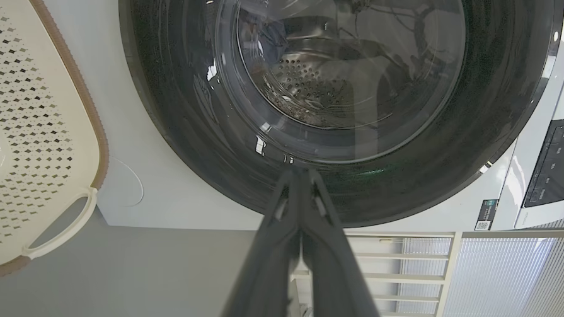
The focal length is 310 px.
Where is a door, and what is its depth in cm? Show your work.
Location: (171, 62)
Edge pixels: (129, 65), (543, 65)
Size in the image = 543 - 129 = 414 px
Real size ≈ 42.1 cm
Depth = focal length * real size / size in the image = 310 * 42.1 / 414 = 31.5 cm
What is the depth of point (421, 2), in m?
0.320
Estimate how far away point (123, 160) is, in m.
0.452
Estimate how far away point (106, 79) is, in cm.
38.7
